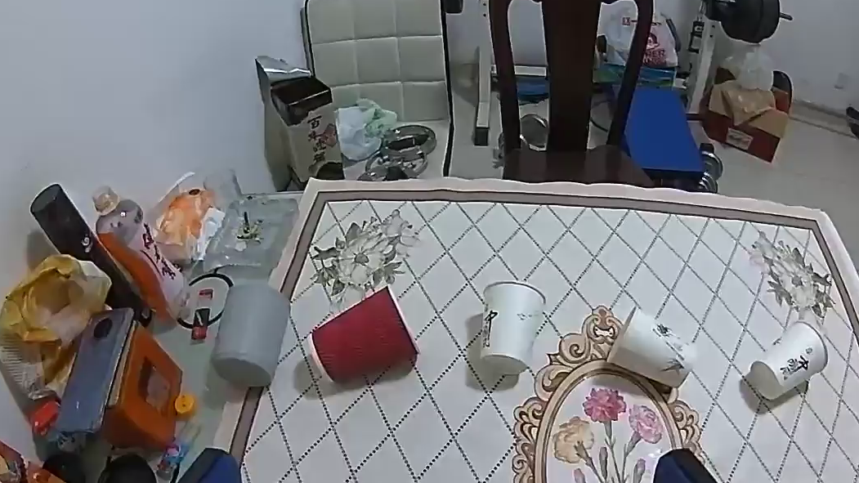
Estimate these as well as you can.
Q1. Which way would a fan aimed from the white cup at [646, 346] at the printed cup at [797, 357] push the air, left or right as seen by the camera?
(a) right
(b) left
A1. a

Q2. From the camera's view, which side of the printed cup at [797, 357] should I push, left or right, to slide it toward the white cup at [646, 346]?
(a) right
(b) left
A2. a

